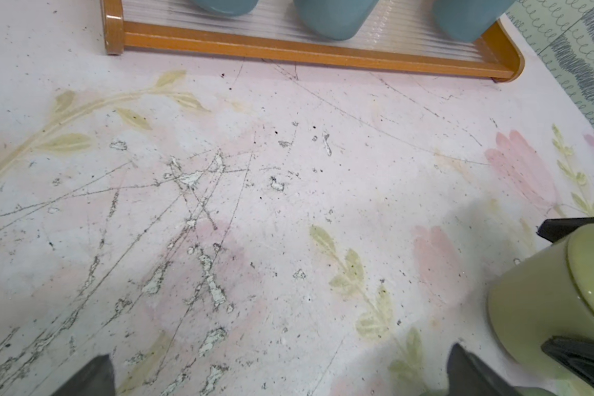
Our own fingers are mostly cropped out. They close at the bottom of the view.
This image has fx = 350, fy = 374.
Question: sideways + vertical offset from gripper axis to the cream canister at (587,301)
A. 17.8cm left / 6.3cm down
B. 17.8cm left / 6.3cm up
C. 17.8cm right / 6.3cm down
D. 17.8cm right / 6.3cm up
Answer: C

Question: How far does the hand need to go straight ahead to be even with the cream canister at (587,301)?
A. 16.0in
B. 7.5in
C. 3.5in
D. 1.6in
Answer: C

